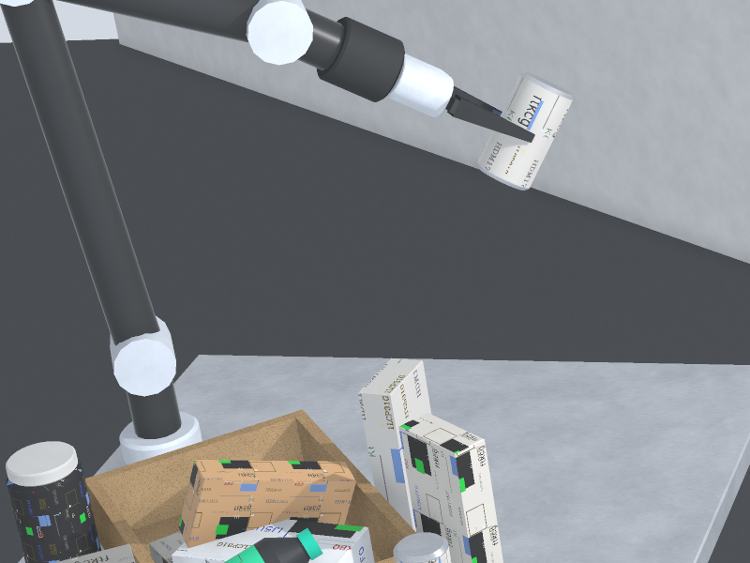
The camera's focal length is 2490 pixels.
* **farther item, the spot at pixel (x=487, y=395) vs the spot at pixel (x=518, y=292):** the spot at pixel (x=518, y=292)
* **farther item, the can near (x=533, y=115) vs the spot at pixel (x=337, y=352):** the spot at pixel (x=337, y=352)
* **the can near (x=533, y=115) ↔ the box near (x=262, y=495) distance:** 0.56 m
